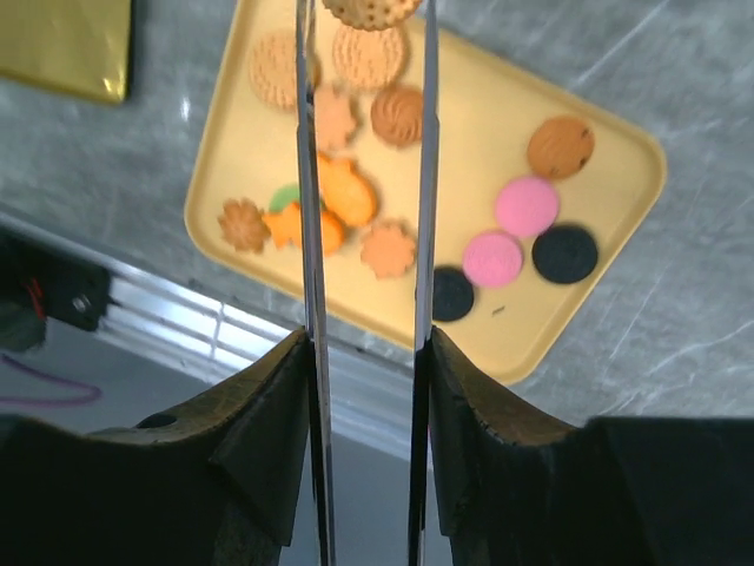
Given the gripper's current pointing direction, how far ahead of the fingertips is the orange cookie at [561, 146]?
1: 18.8 cm 2: 36.7 cm
Answer:
1: 18.8 cm
How far is it from the fingertips to the yellow tray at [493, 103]?
1: 22.7 cm 2: 4.8 cm 3: 49.5 cm 4: 10.4 cm
Answer:
1: 22.7 cm
How far do I need to slide sideways to line up with the orange cookie at [561, 146]?
1: 12.2 cm left 2: 12.2 cm right
Answer:
2: 12.2 cm right
